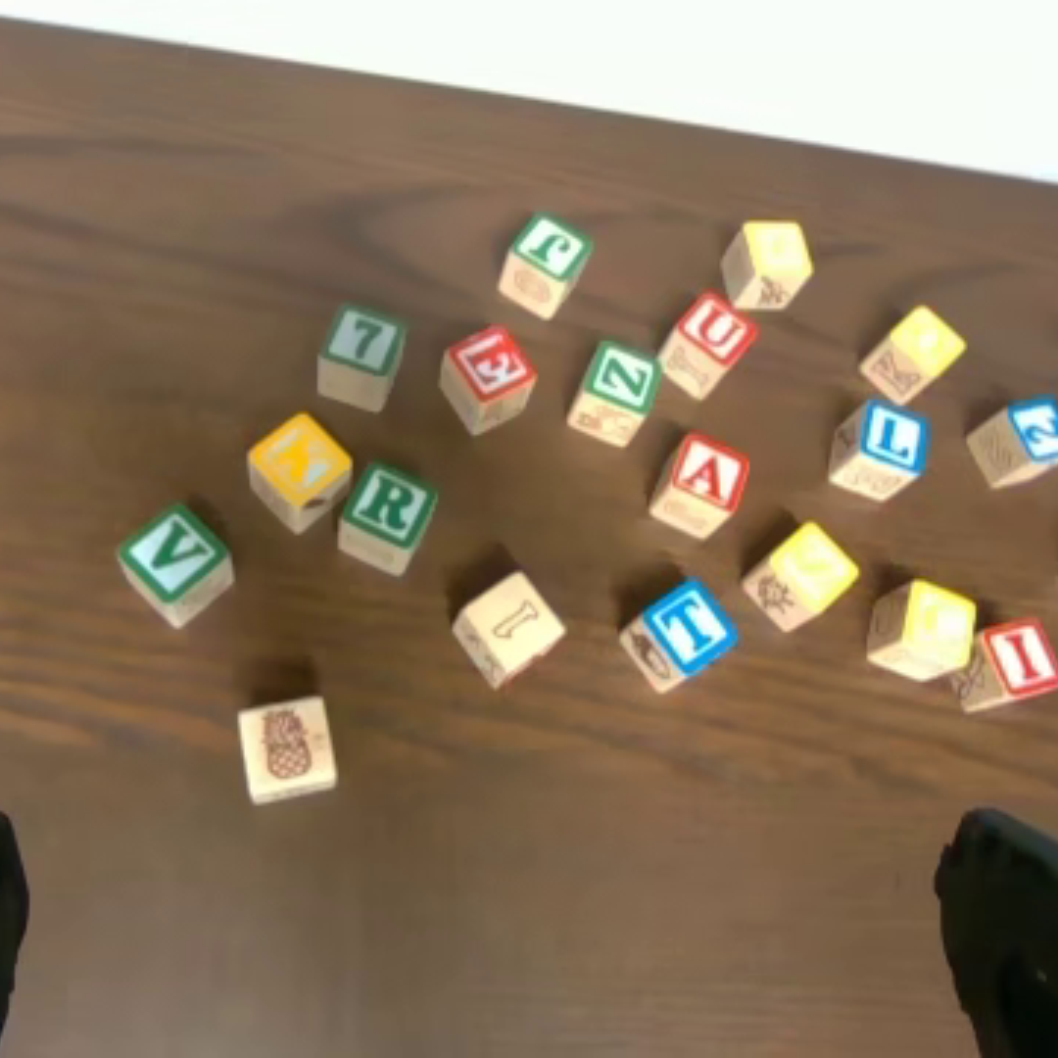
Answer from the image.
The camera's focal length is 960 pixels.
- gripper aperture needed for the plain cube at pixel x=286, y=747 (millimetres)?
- Approximately 31 millimetres.
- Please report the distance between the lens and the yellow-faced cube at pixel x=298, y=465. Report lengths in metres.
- Approximately 0.373 metres.
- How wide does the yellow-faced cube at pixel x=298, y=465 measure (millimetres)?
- Approximately 37 millimetres.
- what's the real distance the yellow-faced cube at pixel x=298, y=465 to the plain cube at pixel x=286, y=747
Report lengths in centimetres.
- Approximately 10.9 centimetres.
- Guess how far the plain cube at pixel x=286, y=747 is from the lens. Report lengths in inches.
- Approximately 13.1 inches.
